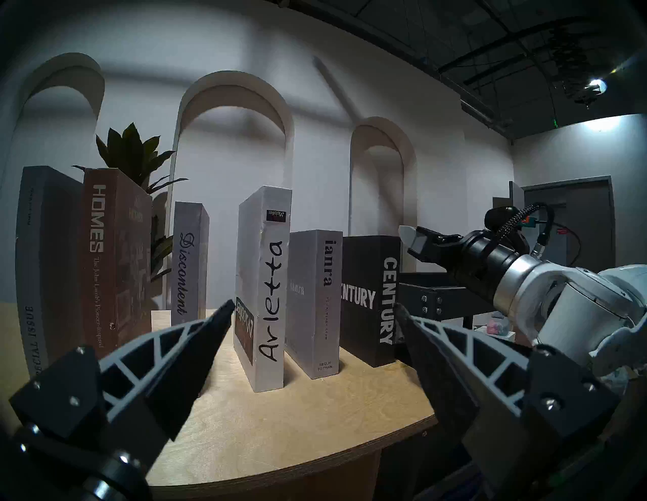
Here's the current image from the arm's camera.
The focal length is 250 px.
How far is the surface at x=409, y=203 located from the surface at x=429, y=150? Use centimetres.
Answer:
60.8 centimetres
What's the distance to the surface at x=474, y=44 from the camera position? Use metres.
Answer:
3.543 metres
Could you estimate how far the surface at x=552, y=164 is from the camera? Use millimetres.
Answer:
3075 millimetres
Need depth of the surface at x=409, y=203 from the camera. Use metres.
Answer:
2.411 metres
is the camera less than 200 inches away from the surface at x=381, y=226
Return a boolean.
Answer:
True
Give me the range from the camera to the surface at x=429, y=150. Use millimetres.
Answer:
2419 millimetres
